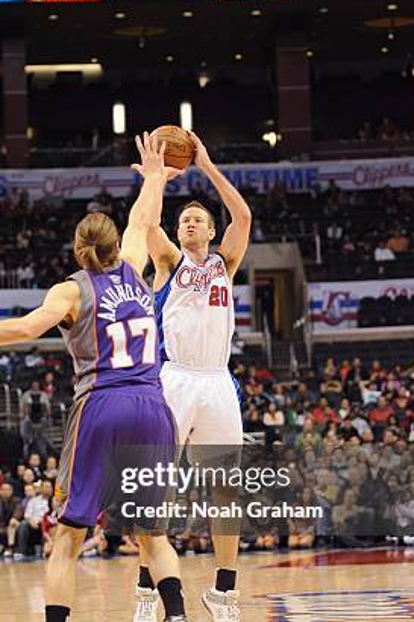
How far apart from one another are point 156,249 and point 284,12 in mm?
35322

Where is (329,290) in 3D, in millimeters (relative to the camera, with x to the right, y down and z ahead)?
(2888, -480, 34272)

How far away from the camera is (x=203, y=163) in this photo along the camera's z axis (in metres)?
7.83

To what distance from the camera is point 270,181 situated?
40050 millimetres

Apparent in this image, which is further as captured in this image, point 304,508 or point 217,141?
point 217,141

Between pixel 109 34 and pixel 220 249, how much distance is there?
3652cm

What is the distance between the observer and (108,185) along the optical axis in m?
39.6

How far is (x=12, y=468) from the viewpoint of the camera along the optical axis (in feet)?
82.3

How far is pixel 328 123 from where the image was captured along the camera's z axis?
49.5 metres

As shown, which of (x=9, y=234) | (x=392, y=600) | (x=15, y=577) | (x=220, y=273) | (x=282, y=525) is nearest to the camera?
(x=220, y=273)

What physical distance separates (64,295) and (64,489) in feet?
2.87

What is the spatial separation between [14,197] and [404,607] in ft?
99.1

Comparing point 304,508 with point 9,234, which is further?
point 9,234

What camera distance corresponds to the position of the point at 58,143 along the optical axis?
42.9 m

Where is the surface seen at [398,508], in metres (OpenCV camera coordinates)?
(2.50, 2.59, 19.02)

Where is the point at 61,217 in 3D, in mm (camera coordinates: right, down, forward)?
(-3824, -2450, 38159)

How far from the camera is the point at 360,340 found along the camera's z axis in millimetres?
33265

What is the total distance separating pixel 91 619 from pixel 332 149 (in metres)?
33.6

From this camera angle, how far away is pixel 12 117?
139 ft

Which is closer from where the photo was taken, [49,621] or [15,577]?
[49,621]

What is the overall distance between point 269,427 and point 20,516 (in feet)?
14.4

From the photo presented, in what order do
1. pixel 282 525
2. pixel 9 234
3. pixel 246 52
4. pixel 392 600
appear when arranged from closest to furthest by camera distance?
pixel 392 600 → pixel 282 525 → pixel 9 234 → pixel 246 52

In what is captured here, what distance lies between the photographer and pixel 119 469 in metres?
6.51
